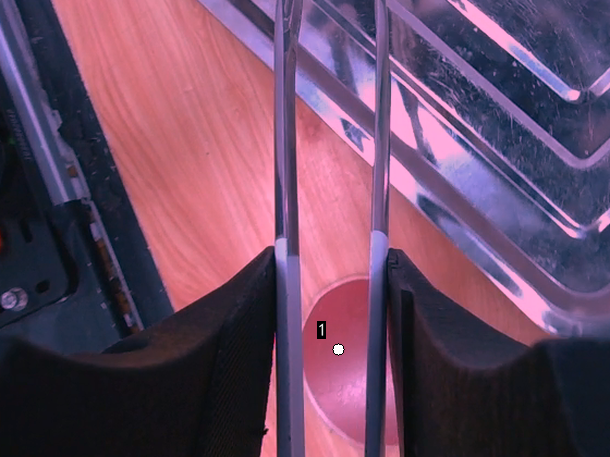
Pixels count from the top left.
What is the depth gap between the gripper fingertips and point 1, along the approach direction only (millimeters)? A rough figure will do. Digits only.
16

